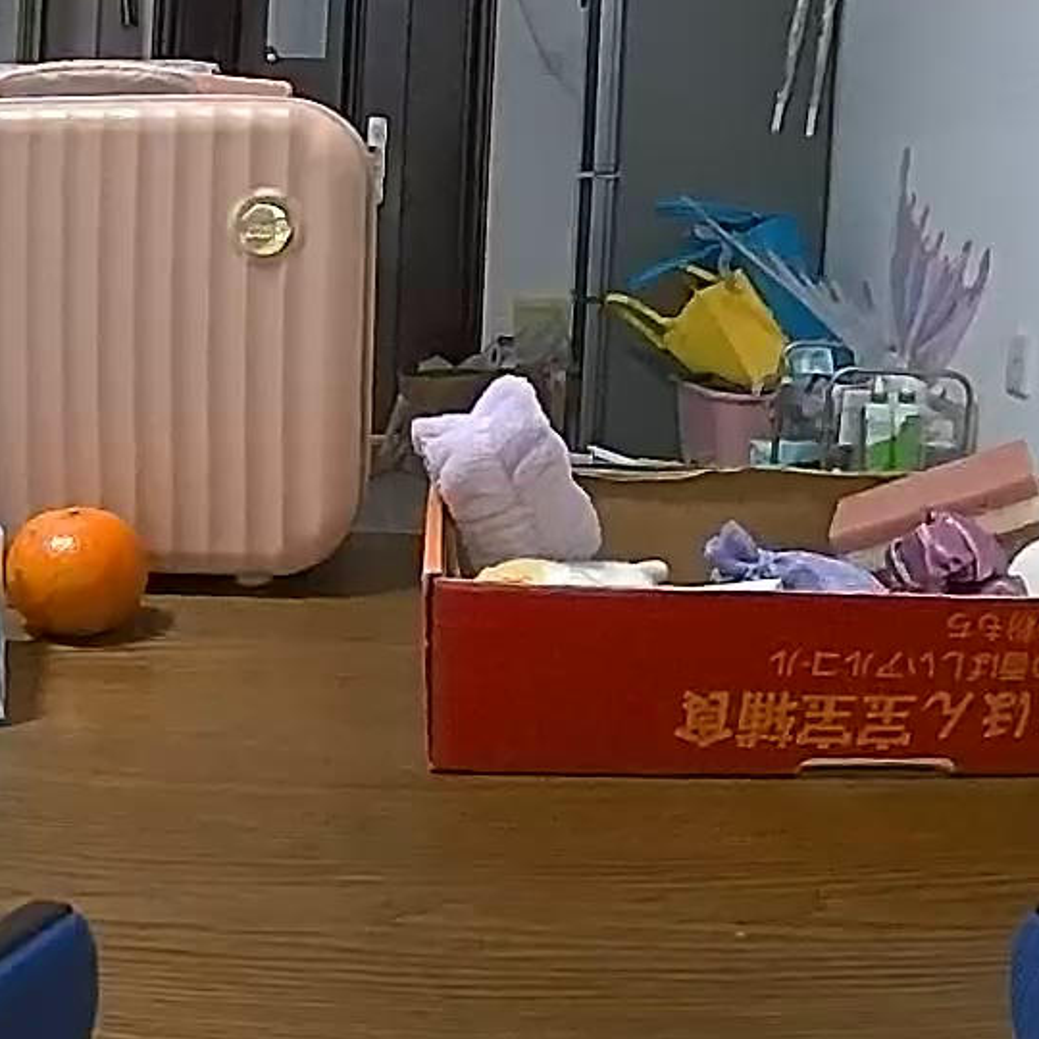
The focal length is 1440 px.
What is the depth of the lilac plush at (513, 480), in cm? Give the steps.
True size ≈ 5.3 cm
Opposite edges: (445, 508), (570, 458)
Size in the image = √((570 − 445)² + (508 − 458)²) = 135 px
Distance from the camera = focal length × true size ÷ size in the image = 1440 × 5.3 ÷ 135 = 56.5 cm
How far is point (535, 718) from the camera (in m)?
0.49
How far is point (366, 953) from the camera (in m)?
0.38
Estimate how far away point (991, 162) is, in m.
2.22
